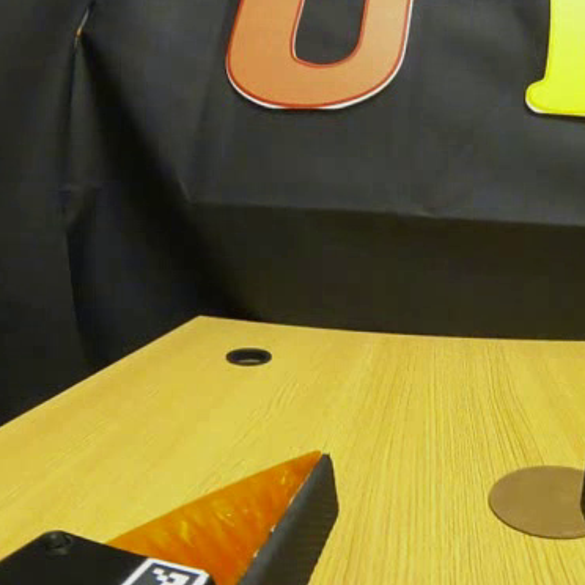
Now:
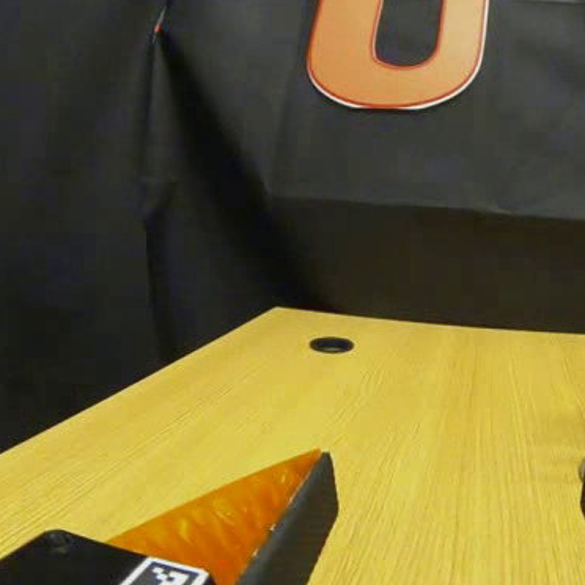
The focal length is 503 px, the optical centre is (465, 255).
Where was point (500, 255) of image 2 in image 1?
[423, 258]
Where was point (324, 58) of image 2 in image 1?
[243, 57]
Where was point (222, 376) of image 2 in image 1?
[135, 391]
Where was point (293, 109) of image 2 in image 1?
[211, 110]
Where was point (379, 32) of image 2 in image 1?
[300, 28]
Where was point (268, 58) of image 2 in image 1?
[188, 59]
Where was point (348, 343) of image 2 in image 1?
[266, 354]
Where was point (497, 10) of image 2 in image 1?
[423, 3]
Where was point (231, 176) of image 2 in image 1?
[151, 182]
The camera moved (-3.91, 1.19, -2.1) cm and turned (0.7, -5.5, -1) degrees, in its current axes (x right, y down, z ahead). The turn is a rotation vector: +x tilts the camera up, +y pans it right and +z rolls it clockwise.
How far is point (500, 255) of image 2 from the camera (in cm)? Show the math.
Same point in image 1: (423, 258)
Lens distortion: small
Without the rotation = (423, 258) rotated by (-0.7, 5.5, 1) degrees = (471, 264)
Disparity in x = 471 - 500 = -29 px
Pixels from centre = 471 - 465 = 6 px
Depth = (focal length * move right - pixels from centre * move ahead) / disparity = (503 * (-3.91) - 6 * (-2.1)) / (-29) = (-1966.73 - (-12.6)) / (-29) = -1954.13 / (-29) = 67.4 cm
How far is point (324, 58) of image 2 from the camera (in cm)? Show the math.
Same point in image 1: (243, 57)
Lens distortion: too large to triangulate
Estimated depth: about 63.7 cm
